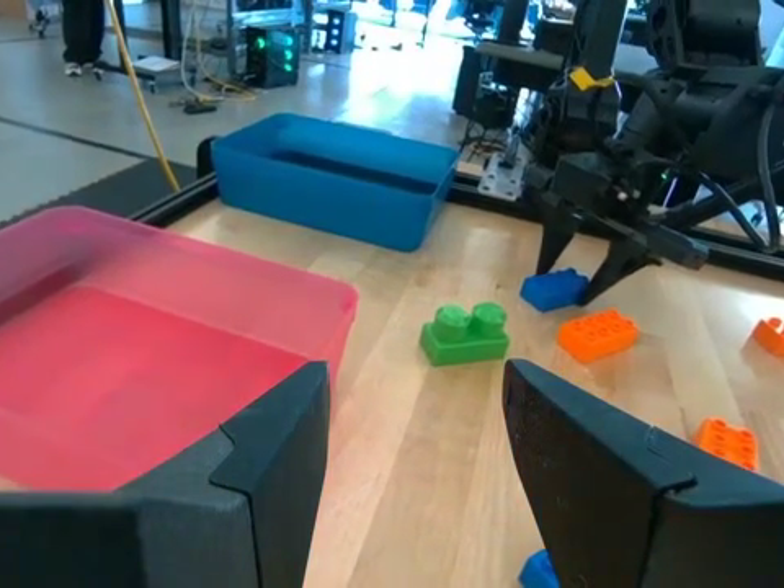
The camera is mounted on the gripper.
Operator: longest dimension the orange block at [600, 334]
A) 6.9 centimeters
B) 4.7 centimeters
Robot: A
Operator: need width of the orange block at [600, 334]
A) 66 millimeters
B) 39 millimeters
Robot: B
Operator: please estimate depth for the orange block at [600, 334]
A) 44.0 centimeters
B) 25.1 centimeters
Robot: A
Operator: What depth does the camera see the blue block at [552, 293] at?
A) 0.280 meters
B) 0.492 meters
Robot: B
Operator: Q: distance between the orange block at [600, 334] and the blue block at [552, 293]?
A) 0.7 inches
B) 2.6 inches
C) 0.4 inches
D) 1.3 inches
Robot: B
